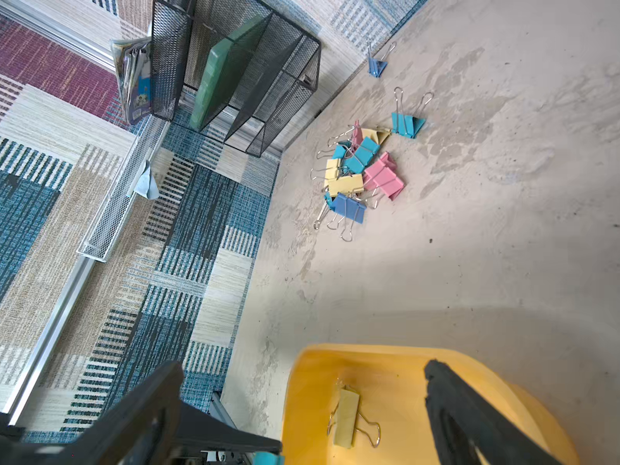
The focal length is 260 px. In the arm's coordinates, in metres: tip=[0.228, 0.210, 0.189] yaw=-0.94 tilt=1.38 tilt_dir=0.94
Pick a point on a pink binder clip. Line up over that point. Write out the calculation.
Pink binder clip: at (380, 178)
Spot straight below the gripper: (543, 429)
Offset right in the image ≈ -0.036 m
Offset up in the image ≈ 0.257 m
Image right, in the arm's axes = (cos(yaw), sin(yaw)) = (cos(-0.94), sin(-0.94)) = (0.590, -0.808)
Image up, in the arm's axes = (-sin(yaw), cos(yaw)) = (0.808, 0.590)
Move = offset right × image right + offset up × image up = -0.036 × (0.590, -0.808) + 0.257 × (0.808, 0.590) = (0.186, 0.181) m
New position = tip + move = (0.228, 0.210) + (0.186, 0.181) = (0.414, 0.391) m
Distance to move = √(0.186² + 0.181²) = 0.260 m
Lined up before moving (within 0.02 m)? 0.260 ≥ 0.02, so no
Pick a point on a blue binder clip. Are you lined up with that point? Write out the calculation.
Blue binder clip: at (406, 124)
Spot straight below the gripper: (543, 429)
Offset right in the image ≈ 0.018 m (measured in the arm's xy plane; from this camera angle, the point appears left of the landing spot)
Offset up in the image ≈ 0.310 m
Image right, in the arm's axes = (cos(yaw), sin(yaw)) = (cos(-0.94), sin(-0.94)) = (0.590, -0.808)
Image up, in the arm's axes = (-sin(yaw), cos(yaw)) = (0.808, 0.590)
Move = offset right × image right + offset up × image up = 0.018 × (0.590, -0.808) + 0.310 × (0.808, 0.590) = (0.261, 0.168) m
New position = tip + move = (0.228, 0.210) + (0.261, 0.168) = (0.489, 0.378) m
Distance to move = √(0.261² + 0.168²) = 0.310 m
Lined up (within 0.02 m)? 0.310 ≥ 0.02, so no
